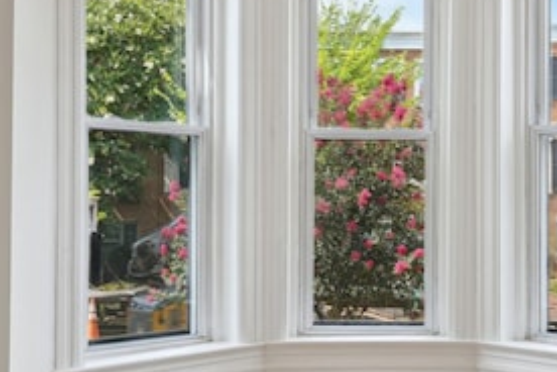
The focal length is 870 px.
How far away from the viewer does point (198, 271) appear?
3816mm

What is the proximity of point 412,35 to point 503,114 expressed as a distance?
574 mm

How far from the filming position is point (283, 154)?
12.5ft

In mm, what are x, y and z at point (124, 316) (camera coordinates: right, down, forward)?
(-620, 529, 3584)

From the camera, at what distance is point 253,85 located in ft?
12.4

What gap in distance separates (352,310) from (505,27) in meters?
1.42

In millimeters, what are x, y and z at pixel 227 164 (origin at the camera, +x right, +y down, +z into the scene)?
(-217, -91, 3797)

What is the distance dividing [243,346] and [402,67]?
4.68ft

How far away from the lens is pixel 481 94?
3710 mm

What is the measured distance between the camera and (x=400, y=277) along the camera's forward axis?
154 inches

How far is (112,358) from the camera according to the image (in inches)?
135

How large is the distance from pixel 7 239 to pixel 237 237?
3.71ft

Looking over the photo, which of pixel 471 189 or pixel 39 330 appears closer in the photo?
pixel 39 330

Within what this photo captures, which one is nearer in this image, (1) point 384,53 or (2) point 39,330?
(2) point 39,330

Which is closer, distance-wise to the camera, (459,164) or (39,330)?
(39,330)

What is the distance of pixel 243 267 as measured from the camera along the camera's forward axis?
3762 millimetres

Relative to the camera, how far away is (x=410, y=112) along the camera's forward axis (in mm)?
3897

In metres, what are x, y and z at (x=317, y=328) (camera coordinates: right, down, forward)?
(0.18, 0.65, 3.92)

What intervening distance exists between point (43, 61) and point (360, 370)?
5.98ft

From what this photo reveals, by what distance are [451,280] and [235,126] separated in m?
1.15

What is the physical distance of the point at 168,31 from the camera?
12.2 feet
